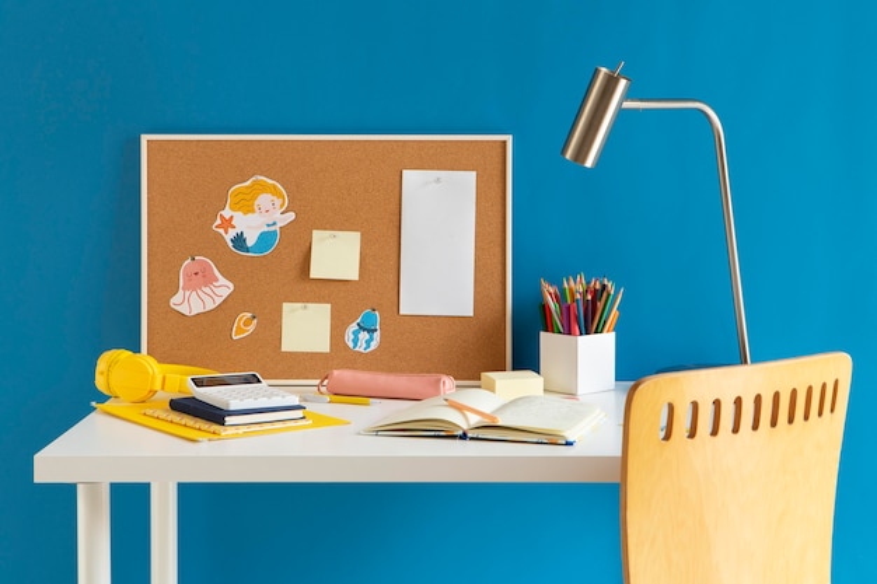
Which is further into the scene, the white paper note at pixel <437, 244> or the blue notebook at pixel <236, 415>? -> the white paper note
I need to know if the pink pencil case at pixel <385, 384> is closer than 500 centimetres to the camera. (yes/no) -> yes
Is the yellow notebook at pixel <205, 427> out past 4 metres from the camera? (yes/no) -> no
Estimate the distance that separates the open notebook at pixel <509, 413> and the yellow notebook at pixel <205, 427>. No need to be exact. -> 42 centimetres
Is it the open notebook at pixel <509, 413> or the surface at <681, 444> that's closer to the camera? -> the surface at <681, 444>
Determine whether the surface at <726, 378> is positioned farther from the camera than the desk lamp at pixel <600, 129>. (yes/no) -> no
